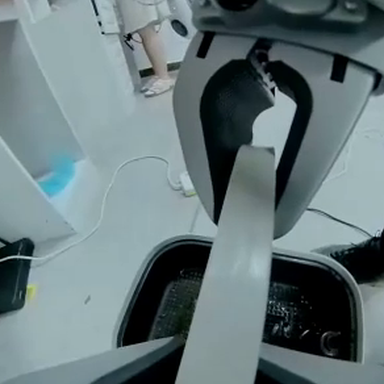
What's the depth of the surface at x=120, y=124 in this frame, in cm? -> 121.0 centimeters
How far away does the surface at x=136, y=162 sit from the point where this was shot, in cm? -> 84.7 centimeters
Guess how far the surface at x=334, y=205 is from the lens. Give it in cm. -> 54.5 centimeters
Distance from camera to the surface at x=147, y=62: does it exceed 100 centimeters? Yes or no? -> yes
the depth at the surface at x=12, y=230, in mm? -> 557 millimeters
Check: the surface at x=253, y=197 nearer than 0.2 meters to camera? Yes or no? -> yes
